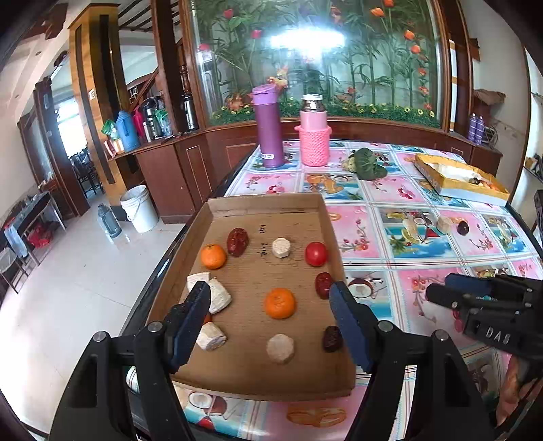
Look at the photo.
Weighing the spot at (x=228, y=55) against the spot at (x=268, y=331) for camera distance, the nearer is the spot at (x=268, y=331).
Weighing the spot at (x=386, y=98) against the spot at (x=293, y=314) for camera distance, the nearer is the spot at (x=293, y=314).
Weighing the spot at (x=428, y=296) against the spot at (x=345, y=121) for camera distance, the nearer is the spot at (x=428, y=296).
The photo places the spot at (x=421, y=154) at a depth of 18.4 in.
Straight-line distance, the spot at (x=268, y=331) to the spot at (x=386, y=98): 61.2 in.
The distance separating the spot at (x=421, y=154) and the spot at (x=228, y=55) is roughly 52.4 in.
